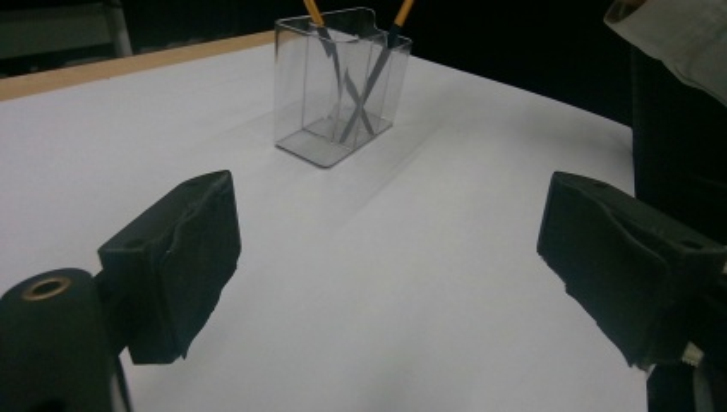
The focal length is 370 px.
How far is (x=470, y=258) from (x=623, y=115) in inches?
19.27

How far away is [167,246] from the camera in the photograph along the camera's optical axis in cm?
6.7

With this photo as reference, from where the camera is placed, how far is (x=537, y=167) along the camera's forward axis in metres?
0.37

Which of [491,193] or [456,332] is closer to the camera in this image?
[456,332]

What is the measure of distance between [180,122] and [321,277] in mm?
214

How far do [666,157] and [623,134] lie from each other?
2.12 inches

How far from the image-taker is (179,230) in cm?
7.1

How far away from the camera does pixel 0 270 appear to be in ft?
0.63

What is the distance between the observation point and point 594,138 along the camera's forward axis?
1.479 feet

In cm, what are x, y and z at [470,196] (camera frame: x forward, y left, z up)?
(31.1, -8.9, 0.8)

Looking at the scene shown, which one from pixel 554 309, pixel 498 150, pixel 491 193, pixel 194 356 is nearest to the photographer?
pixel 194 356

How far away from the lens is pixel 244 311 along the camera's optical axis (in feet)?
0.64

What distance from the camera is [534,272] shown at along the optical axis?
0.823ft

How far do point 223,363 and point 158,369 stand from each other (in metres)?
0.03

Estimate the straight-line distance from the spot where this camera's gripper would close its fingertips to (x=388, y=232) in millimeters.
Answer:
149

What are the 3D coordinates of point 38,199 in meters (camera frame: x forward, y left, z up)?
(0.233, 0.205, 0.004)

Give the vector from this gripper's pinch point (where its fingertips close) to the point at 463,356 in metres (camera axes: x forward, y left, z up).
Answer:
(0.082, -0.042, -0.076)

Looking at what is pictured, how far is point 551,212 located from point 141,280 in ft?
0.29

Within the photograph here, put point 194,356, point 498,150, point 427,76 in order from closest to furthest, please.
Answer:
point 194,356
point 498,150
point 427,76

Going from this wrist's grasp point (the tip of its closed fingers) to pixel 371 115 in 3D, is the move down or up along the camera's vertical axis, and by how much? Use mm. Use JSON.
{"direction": "up", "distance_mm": 83}

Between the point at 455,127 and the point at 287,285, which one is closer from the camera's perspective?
the point at 287,285

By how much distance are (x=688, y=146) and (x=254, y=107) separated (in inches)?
19.61

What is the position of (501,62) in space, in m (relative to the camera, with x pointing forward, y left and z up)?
(0.655, -0.244, 0.254)

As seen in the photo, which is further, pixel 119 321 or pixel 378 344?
pixel 378 344

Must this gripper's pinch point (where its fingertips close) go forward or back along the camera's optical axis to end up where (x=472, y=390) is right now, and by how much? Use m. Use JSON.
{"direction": "forward", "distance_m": 0.068}

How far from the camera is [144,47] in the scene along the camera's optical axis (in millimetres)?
1612

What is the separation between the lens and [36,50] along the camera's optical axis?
1321 mm
